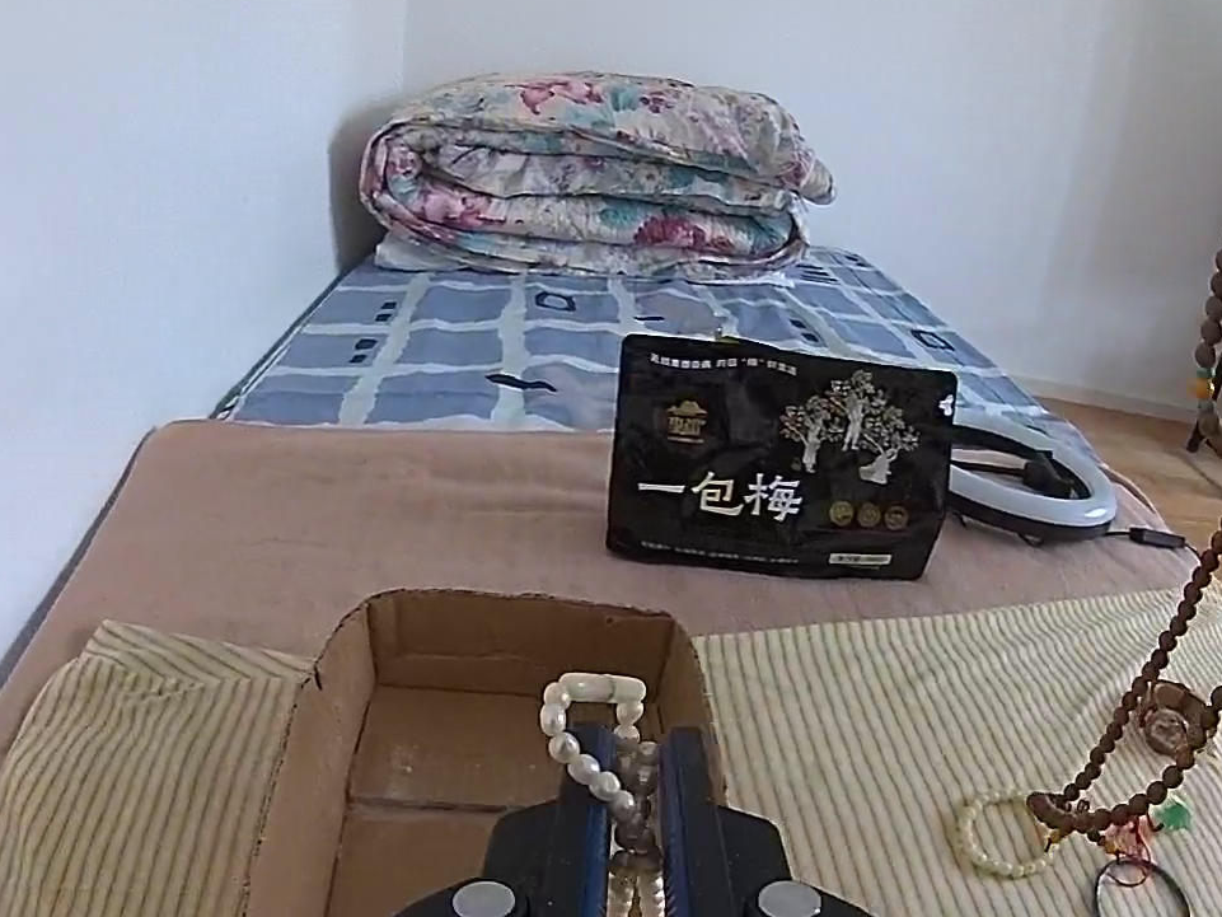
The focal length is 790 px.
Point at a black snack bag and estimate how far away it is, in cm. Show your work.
Position in the image: (780, 473)
Endpoints: (769, 572), (791, 350)
Size in pixels = sqrt((791 - 769)^2 + (572 - 350)^2) = 223 px
Real size: about 15.2 cm
Depth = focal length * real size / size in pixels = 790 * 15.2 / 223 = 53.8 cm
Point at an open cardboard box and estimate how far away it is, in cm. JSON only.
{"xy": [322, 827], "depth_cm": 30.4}
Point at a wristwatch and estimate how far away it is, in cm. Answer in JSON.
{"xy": [1167, 726], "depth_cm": 40.9}
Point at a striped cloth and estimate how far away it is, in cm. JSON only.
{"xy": [880, 687], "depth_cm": 44.8}
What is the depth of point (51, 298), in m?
0.411
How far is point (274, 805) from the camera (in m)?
0.266
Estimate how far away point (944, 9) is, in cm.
134.9
